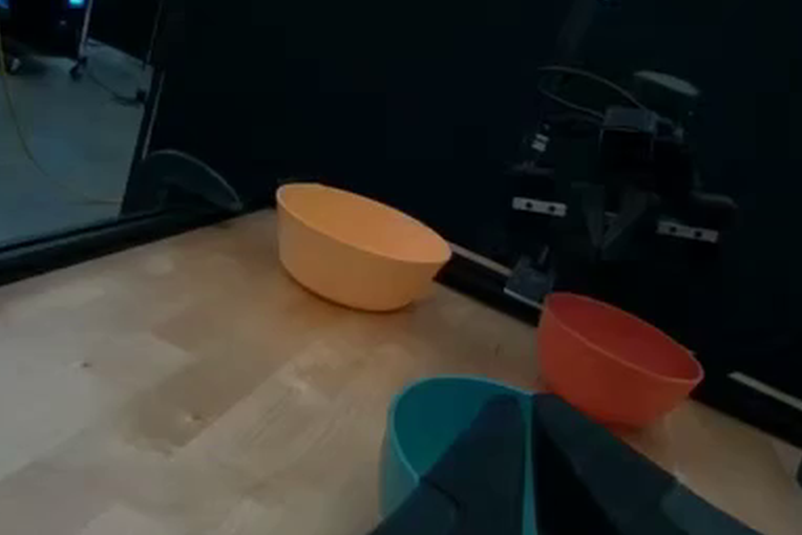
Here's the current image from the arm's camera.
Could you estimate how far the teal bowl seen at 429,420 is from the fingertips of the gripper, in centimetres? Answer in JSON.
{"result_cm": 26.8}

